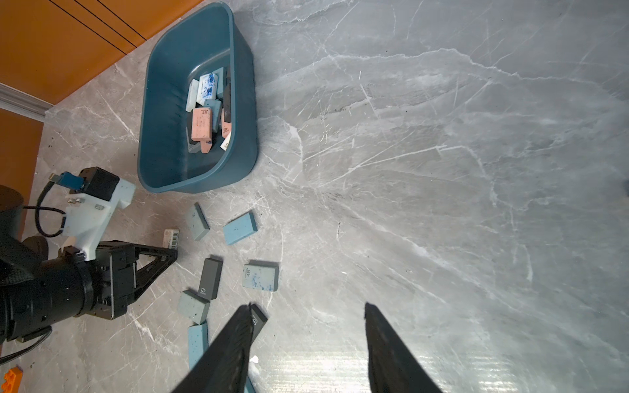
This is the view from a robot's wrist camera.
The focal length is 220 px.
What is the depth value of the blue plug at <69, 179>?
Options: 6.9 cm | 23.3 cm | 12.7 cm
23.3 cm
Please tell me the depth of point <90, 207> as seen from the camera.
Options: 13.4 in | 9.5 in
9.5 in
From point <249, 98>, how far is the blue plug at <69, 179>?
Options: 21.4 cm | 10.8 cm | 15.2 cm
21.4 cm
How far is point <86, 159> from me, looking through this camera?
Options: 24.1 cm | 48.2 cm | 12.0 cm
48.2 cm
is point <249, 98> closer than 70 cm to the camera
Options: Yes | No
Yes
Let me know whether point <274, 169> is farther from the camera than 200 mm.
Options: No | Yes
Yes
